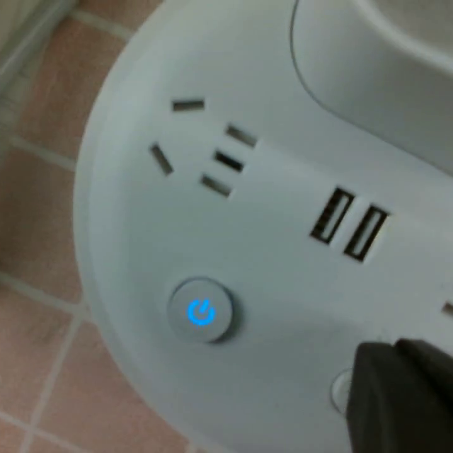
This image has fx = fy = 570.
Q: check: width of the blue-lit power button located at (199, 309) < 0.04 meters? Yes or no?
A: Yes
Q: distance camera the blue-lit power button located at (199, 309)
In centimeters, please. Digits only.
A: 14.1
